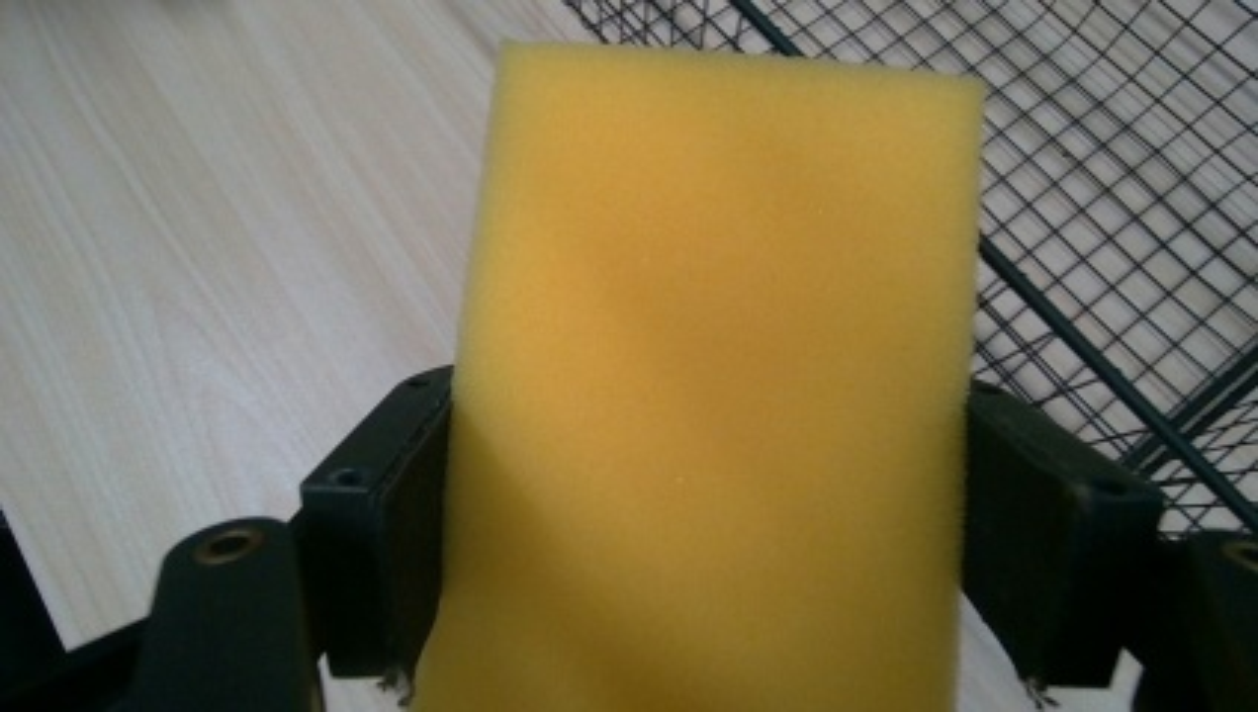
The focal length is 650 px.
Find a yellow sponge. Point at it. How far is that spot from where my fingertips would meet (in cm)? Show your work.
Where the fingertips would meet: at (678, 393), depth ~ 11.2 cm
Yellow sponge: at (713, 363), depth ~ 8.1 cm
Ahead = object depth - fingertip depth = 8.1 - 11.2 = -3.1 cm
Right of the fingertips ~ 0.2 cm
Down from the fingertips ~ -0.6 cm
Distance = sqrt(ahead**2 + right**2 + down**2) = sqrt((-3.1)**2 + 0.2**2 + (-0.6)**2) = 3.2 cm
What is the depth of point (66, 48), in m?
0.254
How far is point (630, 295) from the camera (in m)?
0.082
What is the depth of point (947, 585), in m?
0.081
